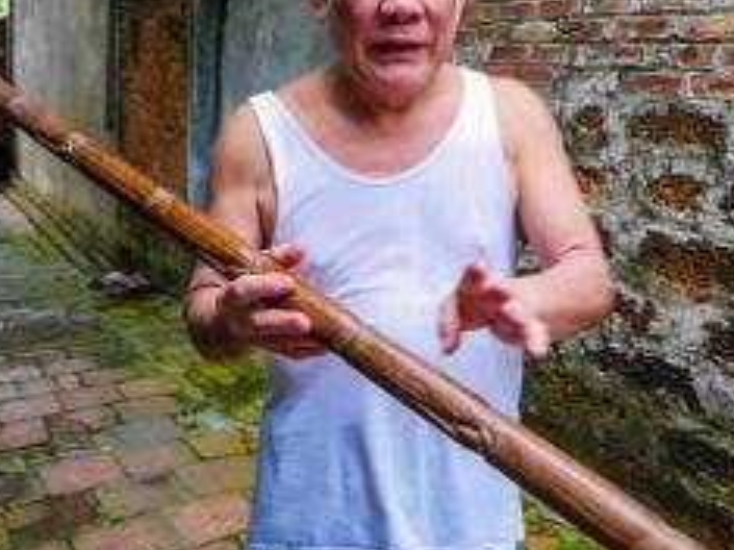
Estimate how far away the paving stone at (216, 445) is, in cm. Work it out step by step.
Endpoints: (187, 443), (254, 444)
Physical span ≈ 33.6 cm
Apparent span = √((254 - 187)² + (444 - 443)²) = 67 px
Focal length ≈ 810 px
Distance from the camera = focal length × physical span / apparent span = 810 × 33.6 / 67 = 406.2 cm
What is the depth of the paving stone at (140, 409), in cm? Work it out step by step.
Endpoints: (116, 417), (181, 411)
Physical span ≈ 36.2 cm
Apparent span = √((181 - 116)² + (417 - 411)²) = 65 px
Distance from the camera = focal length × physical span / apparent span = 810 × 36.2 / 65 = 451.1 cm
